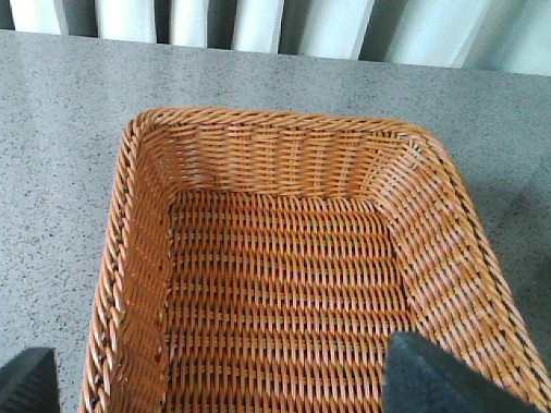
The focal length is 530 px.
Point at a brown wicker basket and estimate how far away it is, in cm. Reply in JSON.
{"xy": [276, 240], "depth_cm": 40.3}
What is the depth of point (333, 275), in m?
0.388
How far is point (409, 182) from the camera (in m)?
0.416
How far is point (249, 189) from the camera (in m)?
0.434
